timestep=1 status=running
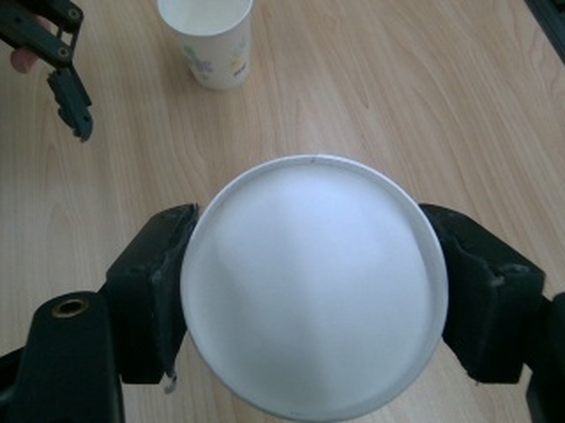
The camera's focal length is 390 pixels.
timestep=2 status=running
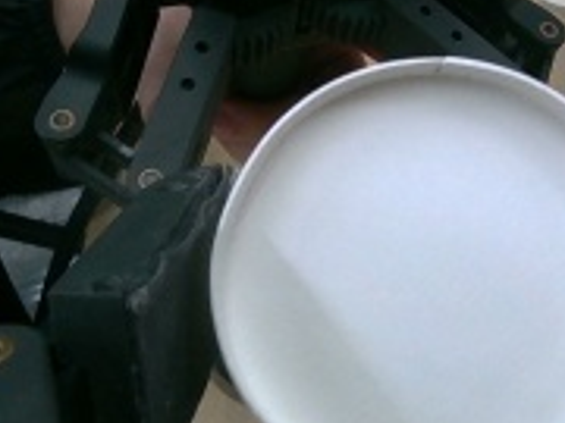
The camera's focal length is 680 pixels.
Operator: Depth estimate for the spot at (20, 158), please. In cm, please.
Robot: Looks like 154.1 cm.
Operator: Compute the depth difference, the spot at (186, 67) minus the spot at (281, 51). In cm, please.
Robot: Around -2.5 cm, I think.
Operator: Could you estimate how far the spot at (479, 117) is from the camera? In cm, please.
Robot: 8.5 cm from the camera.
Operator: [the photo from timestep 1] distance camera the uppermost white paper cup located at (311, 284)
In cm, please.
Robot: I'd say 7.7 cm.
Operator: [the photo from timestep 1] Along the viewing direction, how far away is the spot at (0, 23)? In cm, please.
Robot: It's about 19.0 cm away.
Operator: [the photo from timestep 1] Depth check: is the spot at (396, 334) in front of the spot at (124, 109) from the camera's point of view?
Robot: Yes
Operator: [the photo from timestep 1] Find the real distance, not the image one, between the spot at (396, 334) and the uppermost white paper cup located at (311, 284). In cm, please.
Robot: About 1.9 cm, straight-line.
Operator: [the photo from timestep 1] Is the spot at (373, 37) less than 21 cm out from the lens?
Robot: No
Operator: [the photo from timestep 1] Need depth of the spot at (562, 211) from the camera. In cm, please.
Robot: Looks like 31.2 cm.
